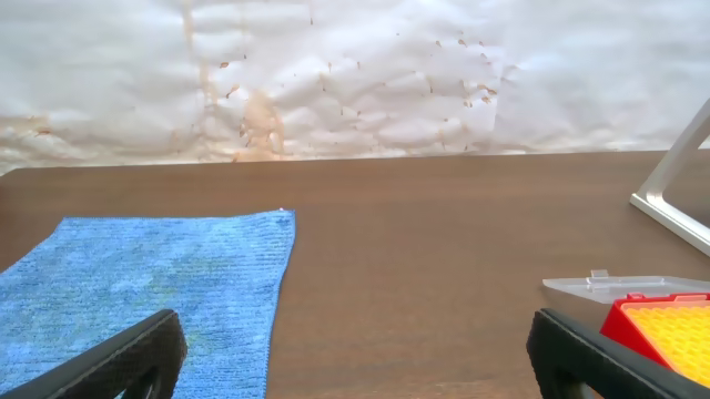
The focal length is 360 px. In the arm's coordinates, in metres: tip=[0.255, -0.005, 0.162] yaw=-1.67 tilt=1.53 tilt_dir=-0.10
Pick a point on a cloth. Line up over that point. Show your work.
Cloth: pixel (122, 267)
Going straight down, the gripper lands: below the picture
Error right in the picture ≈ -0.252 m
Error up in the picture ≈ 0.211 m
Picture right, in the arm's axes = (cos(yaw), sin(yaw)) = (cos(-1.67), sin(-1.67)) = (-0.099, -0.995)
Picture up, in the arm's axes = (-sin(yaw), cos(yaw)) = (0.995, -0.099)
Move = error right · picture right + error up · picture up = -0.252 · (-0.099, -0.995) + 0.211 · (0.995, -0.099) = (0.235, 0.230) m
Target = tip + move = (0.255, -0.005) + (0.235, 0.230) = (0.490, 0.225) m
Length of the move = √(0.235² + 0.230²) = 0.329 m
Already lined up (within 0.02 m)? 0.329 ≥ 0.02, so no
